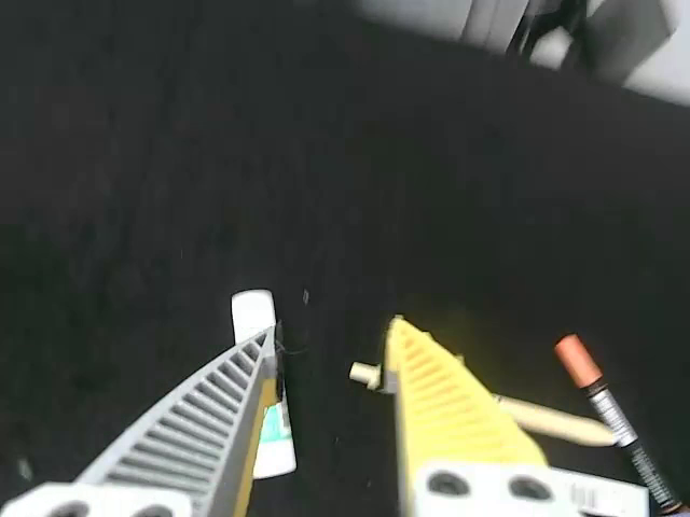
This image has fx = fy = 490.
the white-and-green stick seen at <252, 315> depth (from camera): 24.5 centimeters
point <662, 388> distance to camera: 27.1 centimeters
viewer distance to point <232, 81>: 29.7 centimeters
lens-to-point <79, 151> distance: 26.4 centimeters
